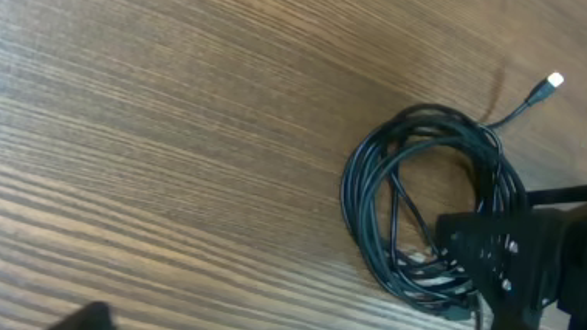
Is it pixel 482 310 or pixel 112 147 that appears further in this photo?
pixel 482 310

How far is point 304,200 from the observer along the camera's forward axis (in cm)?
30.1

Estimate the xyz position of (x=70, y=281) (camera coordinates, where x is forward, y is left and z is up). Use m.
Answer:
(0.254, 0.111, -0.058)

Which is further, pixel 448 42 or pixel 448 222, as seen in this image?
pixel 448 42

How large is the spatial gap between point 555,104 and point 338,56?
187 mm

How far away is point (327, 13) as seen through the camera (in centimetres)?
30.5

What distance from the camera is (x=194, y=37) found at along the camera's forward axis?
27.5 cm

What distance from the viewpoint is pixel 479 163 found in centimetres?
34.2

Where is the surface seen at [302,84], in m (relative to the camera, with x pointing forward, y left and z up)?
(0.299, -0.006, 0.048)

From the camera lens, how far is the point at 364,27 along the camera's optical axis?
1.030 feet

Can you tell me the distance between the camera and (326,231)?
12.06 inches

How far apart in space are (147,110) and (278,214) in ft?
0.305

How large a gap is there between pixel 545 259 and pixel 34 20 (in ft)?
0.883

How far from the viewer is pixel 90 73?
256 millimetres

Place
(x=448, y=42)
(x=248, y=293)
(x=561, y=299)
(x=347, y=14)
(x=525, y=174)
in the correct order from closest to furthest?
(x=561, y=299) < (x=248, y=293) < (x=347, y=14) < (x=448, y=42) < (x=525, y=174)

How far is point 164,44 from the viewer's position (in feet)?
0.883

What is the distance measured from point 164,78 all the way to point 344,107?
0.108 metres

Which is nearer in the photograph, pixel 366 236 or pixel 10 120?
pixel 10 120

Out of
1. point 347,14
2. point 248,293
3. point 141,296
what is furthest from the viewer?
point 347,14

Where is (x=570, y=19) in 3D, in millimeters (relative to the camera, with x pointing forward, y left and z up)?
(382, -217, 114)

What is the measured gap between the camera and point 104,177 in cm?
25.9

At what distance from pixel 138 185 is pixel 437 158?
192 mm
